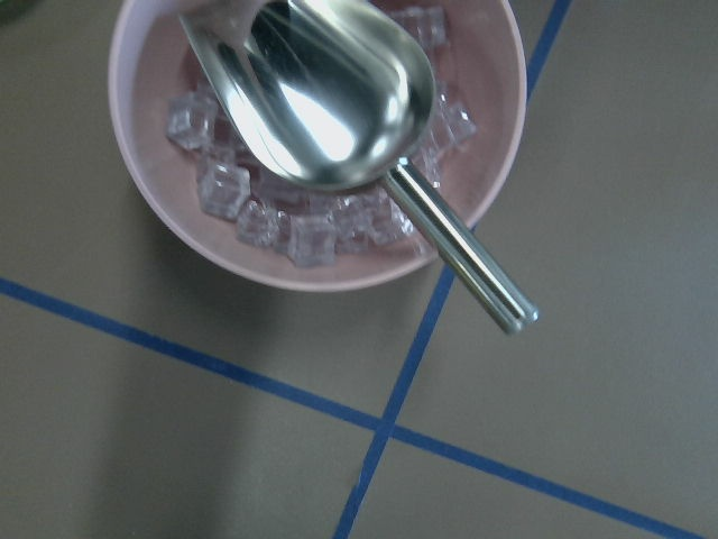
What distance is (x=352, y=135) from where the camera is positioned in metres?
0.247

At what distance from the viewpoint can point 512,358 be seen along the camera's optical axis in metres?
0.359

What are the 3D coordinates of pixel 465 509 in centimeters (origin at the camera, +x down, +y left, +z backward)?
(16.9, -7.3, -36.2)

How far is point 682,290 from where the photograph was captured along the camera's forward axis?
364 millimetres

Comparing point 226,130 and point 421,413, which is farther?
point 421,413

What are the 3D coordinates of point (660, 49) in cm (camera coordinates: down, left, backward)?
(-15.0, -20.6, -35.6)

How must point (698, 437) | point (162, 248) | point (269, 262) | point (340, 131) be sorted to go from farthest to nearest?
1. point (698, 437)
2. point (162, 248)
3. point (269, 262)
4. point (340, 131)

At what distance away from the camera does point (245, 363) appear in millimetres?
350

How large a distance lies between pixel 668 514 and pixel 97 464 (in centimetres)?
40.1

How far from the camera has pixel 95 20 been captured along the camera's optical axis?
0.337 m

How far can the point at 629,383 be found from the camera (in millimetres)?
365

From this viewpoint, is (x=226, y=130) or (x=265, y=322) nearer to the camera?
(x=226, y=130)

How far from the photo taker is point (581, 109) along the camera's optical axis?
0.355 m

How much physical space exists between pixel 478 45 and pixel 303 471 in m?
0.291

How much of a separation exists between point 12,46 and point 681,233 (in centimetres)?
46.6

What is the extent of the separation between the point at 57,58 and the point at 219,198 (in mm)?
158

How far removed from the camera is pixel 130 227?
0.343 metres

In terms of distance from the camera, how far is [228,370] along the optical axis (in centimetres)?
35.0

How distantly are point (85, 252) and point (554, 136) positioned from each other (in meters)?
0.324

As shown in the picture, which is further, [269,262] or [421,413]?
[421,413]

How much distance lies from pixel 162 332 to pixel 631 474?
1.119ft

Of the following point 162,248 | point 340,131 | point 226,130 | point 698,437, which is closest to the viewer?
point 340,131

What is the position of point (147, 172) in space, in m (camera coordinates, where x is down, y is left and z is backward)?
(-0.047, 0.105, -0.256)
